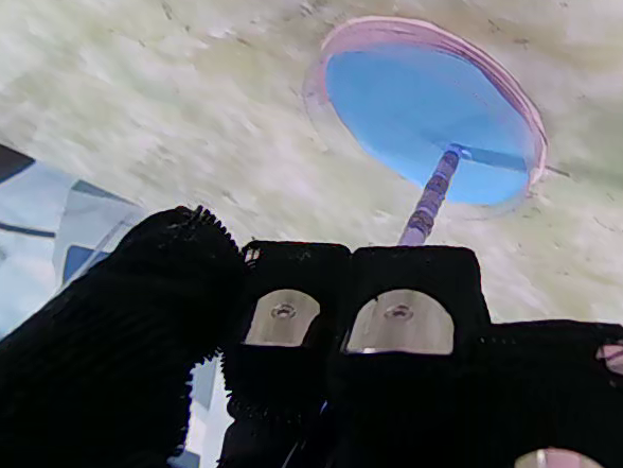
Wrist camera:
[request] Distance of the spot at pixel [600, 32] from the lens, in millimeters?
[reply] 141 millimeters.
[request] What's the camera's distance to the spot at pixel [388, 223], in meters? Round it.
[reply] 0.31 meters.
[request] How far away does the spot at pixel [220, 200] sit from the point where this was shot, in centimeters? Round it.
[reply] 42 centimeters.
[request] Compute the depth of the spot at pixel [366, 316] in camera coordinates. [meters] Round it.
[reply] 0.08 meters.
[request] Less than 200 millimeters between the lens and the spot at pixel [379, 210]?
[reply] Nope.
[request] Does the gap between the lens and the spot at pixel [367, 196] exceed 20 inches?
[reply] Nope.
